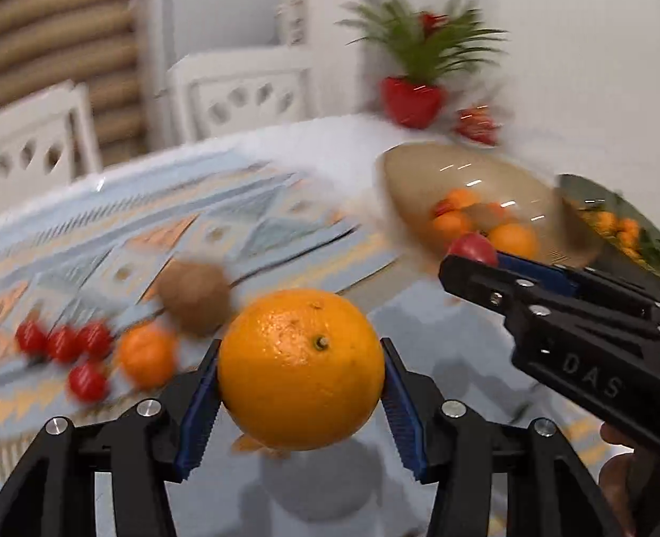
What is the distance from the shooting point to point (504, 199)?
1.351 ft

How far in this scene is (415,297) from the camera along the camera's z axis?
27.2 centimetres

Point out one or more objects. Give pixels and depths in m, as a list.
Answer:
- patterned cloth (34, 296): 0.218 m
- kiwi (194, 297): 0.201 m
- tomato (473, 248): 0.152 m

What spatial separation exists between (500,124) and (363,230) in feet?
1.901

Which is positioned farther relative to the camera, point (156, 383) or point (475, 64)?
point (475, 64)

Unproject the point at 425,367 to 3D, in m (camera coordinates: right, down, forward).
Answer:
(0.069, 0.070, 0.221)

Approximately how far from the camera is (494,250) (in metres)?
0.155

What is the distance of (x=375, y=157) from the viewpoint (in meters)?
0.539

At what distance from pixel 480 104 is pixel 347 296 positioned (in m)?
0.687

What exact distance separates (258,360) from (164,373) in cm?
13.3

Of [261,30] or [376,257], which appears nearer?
[376,257]

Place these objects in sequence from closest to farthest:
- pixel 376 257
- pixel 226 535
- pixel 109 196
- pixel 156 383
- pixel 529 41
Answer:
pixel 226 535, pixel 156 383, pixel 376 257, pixel 109 196, pixel 529 41

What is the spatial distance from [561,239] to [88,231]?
0.566 m

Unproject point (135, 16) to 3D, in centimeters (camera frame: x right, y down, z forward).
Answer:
(-83.7, -114.0, 94.3)

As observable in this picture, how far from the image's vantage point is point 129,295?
0.244m

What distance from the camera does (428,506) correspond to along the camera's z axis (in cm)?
14.7

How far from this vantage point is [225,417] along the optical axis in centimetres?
18.2

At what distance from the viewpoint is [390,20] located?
0.548 m
